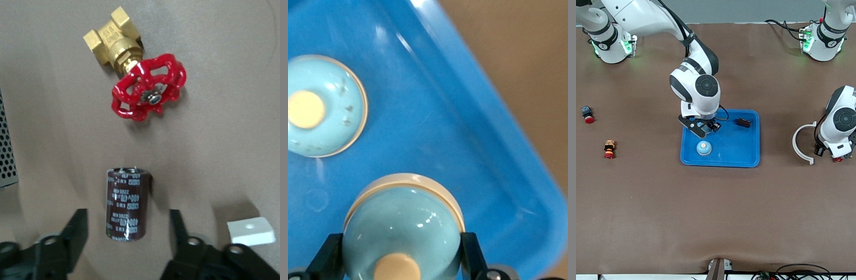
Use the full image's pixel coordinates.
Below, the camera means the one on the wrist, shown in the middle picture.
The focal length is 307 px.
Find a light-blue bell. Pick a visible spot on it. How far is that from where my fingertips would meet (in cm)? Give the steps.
Where the fingertips would meet: at (401, 246), depth ≈ 16.4 cm
Light-blue bell: at (404, 229), depth ≈ 13.3 cm
Ahead = object depth - fingertip depth = 13.3 - 16.4 = -3.1 cm
Right of the fingertips ≈ 0.3 cm
Down from the fingertips ≈ -1.9 cm
Distance = sqrt(ahead^2 + right^2 + down^2) = sqrt((-3.1)^2 + 0.3^2 + (-1.9)^2) = 3.6 cm
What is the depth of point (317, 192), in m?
0.212
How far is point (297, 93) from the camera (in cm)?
16.0
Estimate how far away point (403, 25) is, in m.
0.199
